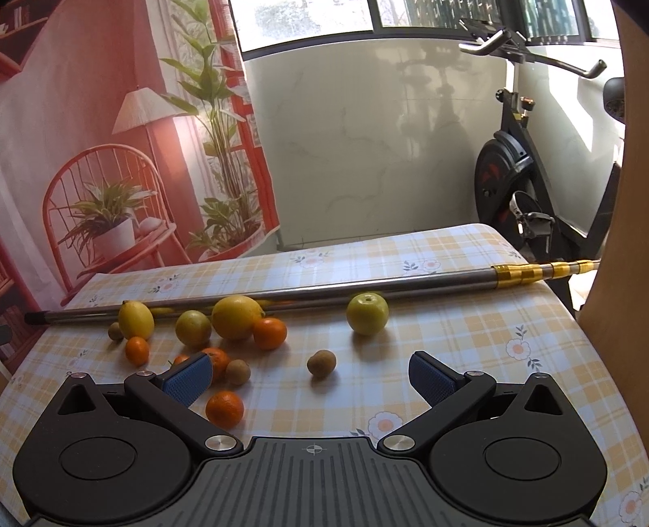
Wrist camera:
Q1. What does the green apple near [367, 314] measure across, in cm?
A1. about 4.7 cm

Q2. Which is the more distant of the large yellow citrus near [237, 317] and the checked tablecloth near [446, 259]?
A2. the checked tablecloth

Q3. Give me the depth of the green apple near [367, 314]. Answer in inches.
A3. about 12.3 in

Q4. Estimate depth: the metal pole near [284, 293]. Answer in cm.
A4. about 38.0 cm

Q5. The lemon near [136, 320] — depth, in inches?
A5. about 14.3 in

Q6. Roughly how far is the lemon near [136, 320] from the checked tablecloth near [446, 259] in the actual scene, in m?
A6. about 0.453 m

